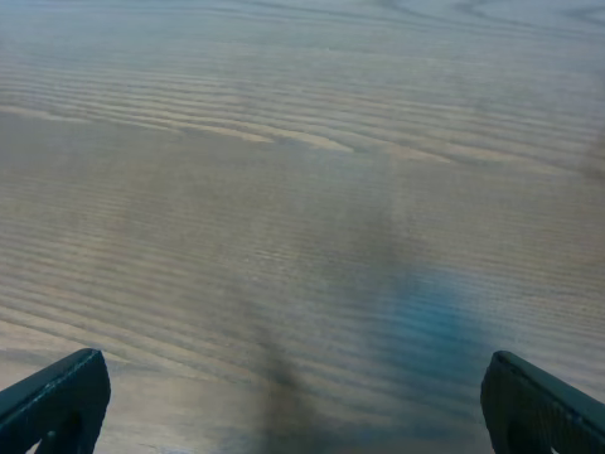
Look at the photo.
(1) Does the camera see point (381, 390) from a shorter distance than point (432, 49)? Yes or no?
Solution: Yes
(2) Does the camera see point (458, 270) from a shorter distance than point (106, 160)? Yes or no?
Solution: Yes
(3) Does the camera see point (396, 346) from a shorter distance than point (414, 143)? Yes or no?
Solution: Yes
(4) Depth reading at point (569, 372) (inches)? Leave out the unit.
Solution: 8.0
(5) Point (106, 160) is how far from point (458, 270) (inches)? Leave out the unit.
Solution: 10.2
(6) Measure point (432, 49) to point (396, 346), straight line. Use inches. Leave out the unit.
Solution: 11.9
